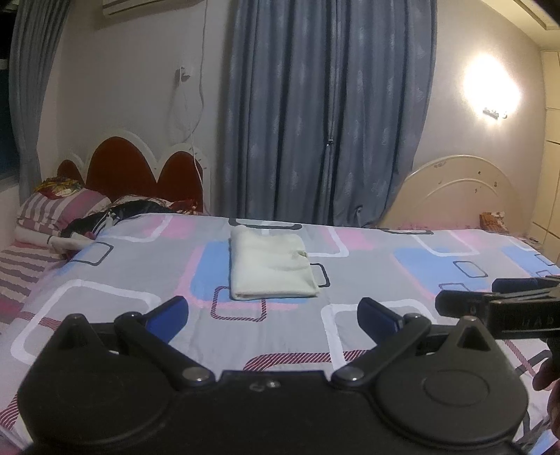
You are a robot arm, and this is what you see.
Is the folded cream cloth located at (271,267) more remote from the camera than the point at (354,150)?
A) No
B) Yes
A
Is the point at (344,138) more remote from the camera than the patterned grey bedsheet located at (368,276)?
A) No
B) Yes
B
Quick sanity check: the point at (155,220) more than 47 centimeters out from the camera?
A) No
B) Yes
B
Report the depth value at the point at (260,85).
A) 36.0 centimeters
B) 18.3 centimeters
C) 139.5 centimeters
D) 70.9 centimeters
C
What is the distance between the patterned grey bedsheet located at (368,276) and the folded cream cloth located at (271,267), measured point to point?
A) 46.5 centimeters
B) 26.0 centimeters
B
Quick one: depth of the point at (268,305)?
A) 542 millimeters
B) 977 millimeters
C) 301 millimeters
A
